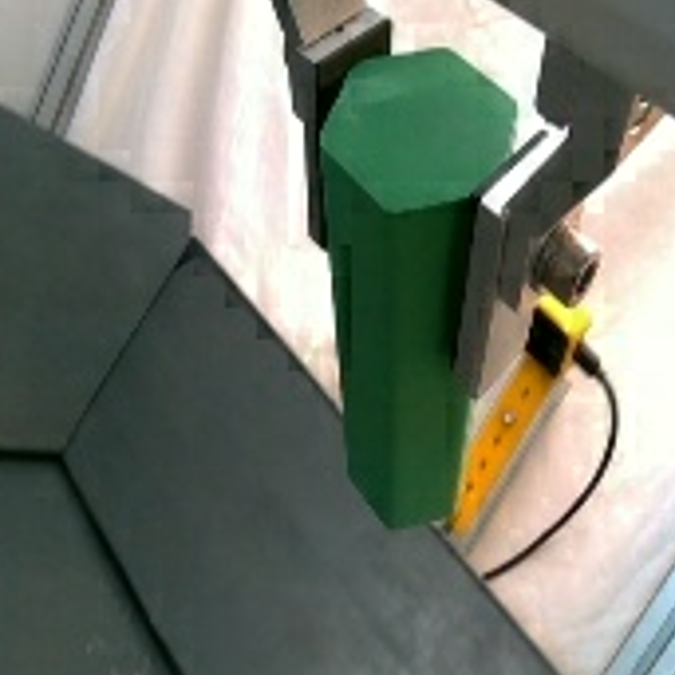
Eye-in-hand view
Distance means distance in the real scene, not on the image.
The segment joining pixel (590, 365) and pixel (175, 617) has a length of thirty-five centimetres.
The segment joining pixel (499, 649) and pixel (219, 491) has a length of twenty-four centimetres.
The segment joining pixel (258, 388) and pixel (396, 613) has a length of twenty centimetres.
